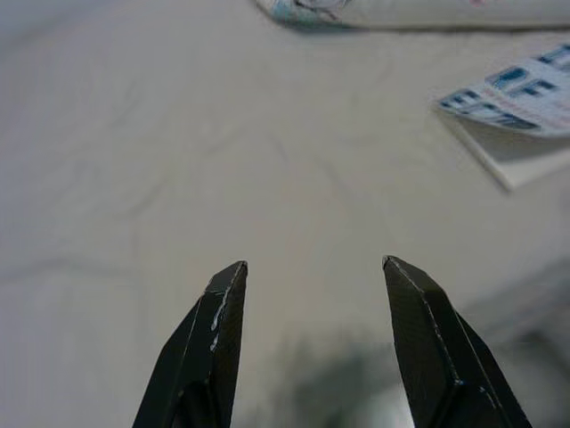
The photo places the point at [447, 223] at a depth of 35 cm.
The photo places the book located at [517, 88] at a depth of 39 cm.
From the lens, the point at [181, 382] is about 7 cm away.
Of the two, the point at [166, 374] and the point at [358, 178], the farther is the point at [358, 178].
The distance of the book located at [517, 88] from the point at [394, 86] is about 13 cm.
